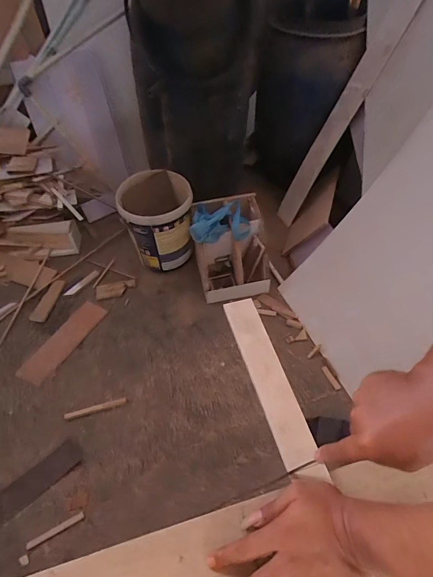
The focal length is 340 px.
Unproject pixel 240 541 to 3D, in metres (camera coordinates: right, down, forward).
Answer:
(0.026, 0.273, 0.365)

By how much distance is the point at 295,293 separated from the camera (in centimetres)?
144.2

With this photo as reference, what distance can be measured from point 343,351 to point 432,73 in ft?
3.604

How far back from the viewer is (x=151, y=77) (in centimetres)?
118.0

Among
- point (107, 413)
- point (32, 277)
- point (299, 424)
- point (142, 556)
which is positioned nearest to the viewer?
point (142, 556)

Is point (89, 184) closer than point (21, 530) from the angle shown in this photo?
No

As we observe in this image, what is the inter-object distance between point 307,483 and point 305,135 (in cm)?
166.4

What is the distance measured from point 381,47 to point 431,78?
0.772ft

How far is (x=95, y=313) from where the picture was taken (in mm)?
1456

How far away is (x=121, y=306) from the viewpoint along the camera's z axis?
1497mm

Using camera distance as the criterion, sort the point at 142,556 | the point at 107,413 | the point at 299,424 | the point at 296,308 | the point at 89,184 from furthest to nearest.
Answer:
the point at 89,184
the point at 296,308
the point at 107,413
the point at 299,424
the point at 142,556

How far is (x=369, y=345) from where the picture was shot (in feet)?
3.747

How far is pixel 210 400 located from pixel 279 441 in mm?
861

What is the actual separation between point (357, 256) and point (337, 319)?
0.249 meters

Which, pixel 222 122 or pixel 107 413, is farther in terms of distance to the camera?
pixel 222 122

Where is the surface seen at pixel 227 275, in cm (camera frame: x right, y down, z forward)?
(5.2, -5.9, 154.7)

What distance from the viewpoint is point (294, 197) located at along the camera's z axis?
1.690 m

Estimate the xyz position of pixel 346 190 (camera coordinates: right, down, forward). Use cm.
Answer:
(62.9, -47.1, 162.8)

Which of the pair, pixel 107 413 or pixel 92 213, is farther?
pixel 92 213

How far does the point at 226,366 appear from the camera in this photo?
1331 mm

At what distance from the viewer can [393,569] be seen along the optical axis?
0.940 feet

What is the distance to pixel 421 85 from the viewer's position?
4.277 ft

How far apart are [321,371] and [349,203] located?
0.877 meters
